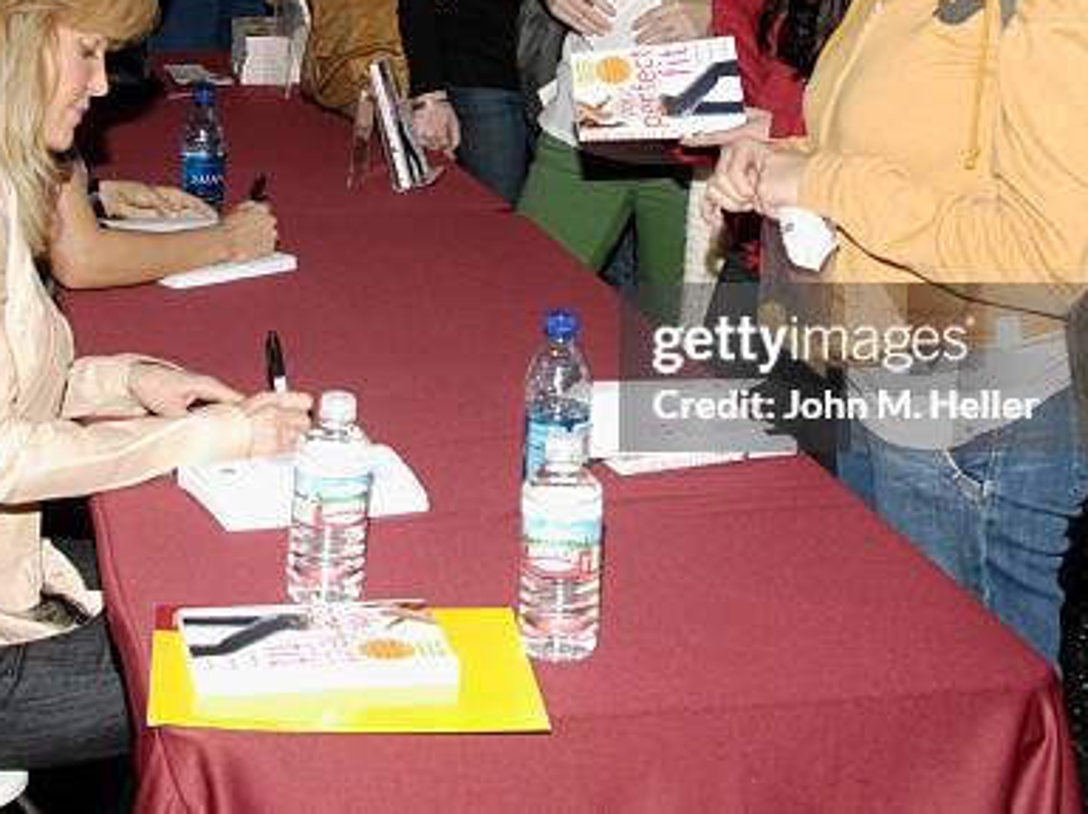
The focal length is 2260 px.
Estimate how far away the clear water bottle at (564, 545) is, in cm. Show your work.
Edges: (564, 429), (556, 663)
Real span ≈ 20.1 cm
Span in the image = √((564 − 556)² + (663 − 429)²) = 234 px
Depth = focal length × real span / span in the image = 2260 × 20.1 / 234 = 194.1 cm
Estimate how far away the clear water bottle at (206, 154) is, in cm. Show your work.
Edges: (205, 81), (205, 203)
Real span ≈ 21.3 cm
Span in the image = 203 − 81 = 122 px
Depth = focal length × real span / span in the image = 2260 × 21.3 / 122 = 394.6 cm
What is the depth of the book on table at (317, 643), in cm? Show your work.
Edges: (181, 652), (453, 647)
Real span ≈ 22.7 cm
Span in the image = √((453 − 181)² + (652 − 647)²) = 272 px
Depth = focal length × real span / span in the image = 2260 × 22.7 / 272 = 188.6 cm
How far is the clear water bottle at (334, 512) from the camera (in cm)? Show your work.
Edges: (341, 389), (322, 607)
Real span ≈ 19.6 cm
Span in the image = √((341 − 322)² + (607 − 389)²) = 219 px
Depth = focal length × real span / span in the image = 2260 × 19.6 / 219 = 202.3 cm
